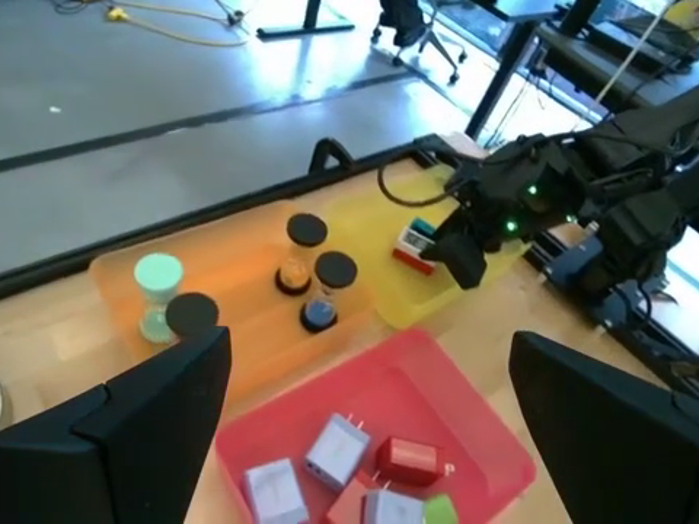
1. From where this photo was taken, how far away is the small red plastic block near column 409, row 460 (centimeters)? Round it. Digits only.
44
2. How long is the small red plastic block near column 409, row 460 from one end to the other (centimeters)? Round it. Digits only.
6
